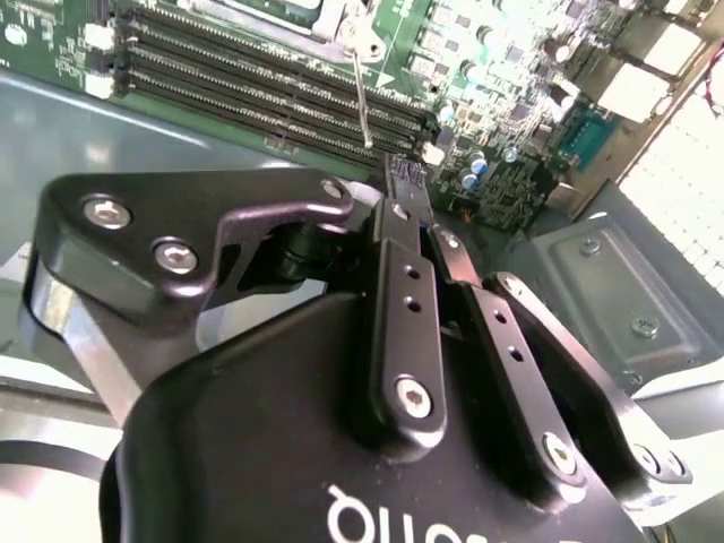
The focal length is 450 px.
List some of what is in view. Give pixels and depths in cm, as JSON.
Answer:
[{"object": "lever", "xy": [362, 100], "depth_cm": 20.5}]

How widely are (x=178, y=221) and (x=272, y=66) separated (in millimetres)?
142

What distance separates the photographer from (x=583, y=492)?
0.234 ft

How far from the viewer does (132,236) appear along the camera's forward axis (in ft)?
0.240

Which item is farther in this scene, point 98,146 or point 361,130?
point 361,130

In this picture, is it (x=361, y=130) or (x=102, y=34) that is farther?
(x=361, y=130)

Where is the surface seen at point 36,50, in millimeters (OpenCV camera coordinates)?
(-141, -96, 194)

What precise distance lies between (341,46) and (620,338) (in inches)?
6.23

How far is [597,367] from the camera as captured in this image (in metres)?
0.111

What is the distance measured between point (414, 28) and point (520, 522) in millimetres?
187

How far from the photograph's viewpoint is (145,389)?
63 mm

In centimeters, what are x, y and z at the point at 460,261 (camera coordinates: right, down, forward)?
(2.9, -0.2, 12.9)

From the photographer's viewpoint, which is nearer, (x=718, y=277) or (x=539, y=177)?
(x=718, y=277)

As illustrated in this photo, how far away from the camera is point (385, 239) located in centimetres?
11.1

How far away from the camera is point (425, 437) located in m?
0.066

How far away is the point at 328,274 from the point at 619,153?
0.515 ft

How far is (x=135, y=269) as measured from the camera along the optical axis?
0.225ft

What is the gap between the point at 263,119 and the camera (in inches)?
8.38
